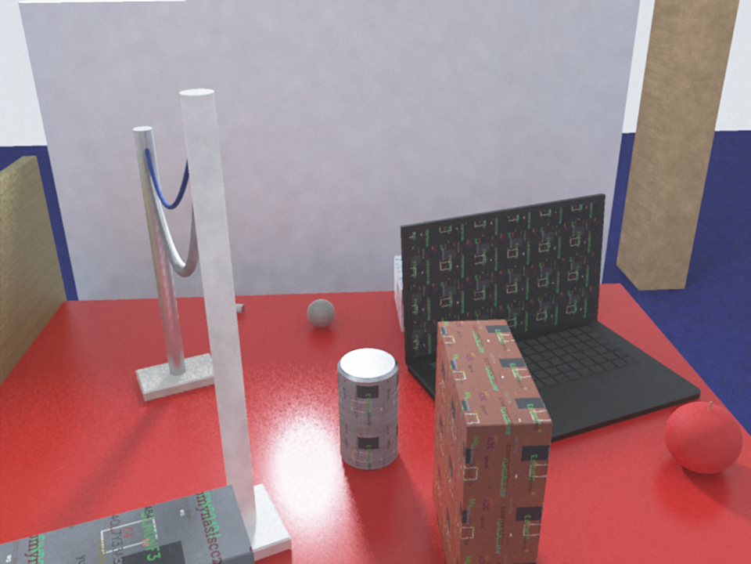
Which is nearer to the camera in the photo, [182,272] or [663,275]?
[182,272]

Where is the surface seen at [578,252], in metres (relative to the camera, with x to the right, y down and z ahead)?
(0.292, -0.042, 1.036)

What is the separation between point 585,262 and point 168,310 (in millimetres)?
587

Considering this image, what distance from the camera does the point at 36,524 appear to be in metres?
0.73

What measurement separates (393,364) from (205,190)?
0.31m

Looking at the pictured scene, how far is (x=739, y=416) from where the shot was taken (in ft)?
7.00

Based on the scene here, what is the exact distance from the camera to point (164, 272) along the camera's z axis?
2.918 ft

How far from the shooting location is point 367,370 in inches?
29.93

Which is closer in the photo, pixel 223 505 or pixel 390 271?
pixel 223 505

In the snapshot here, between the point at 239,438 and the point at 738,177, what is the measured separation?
171.94 inches

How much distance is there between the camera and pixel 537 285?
102.5 cm

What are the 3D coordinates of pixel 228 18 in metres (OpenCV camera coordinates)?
(-0.230, -0.411, 1.123)

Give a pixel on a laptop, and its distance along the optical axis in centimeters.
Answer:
[539, 306], 103.8 centimeters

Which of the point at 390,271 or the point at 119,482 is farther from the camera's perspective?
the point at 390,271

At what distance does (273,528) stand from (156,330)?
1.596 ft

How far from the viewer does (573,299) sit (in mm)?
1059

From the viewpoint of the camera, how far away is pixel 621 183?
420.5cm

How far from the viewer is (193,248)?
0.66 meters

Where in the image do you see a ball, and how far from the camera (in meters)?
(321,313), 1.075 meters
